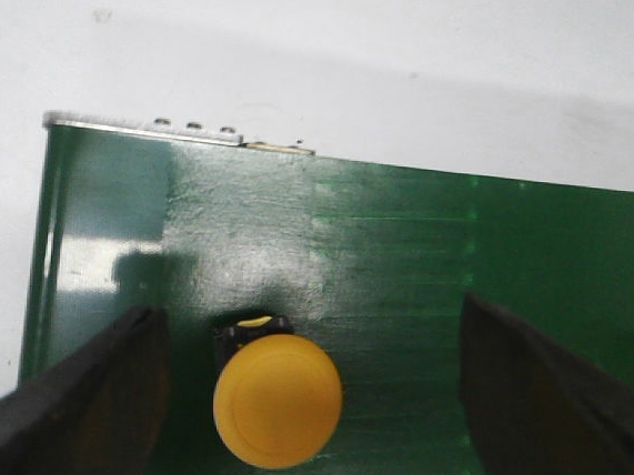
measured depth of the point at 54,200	0.214 m
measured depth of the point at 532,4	0.349 m
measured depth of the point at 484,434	0.108 m
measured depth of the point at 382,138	0.322 m
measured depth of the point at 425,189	0.251 m
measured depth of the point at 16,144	0.272 m
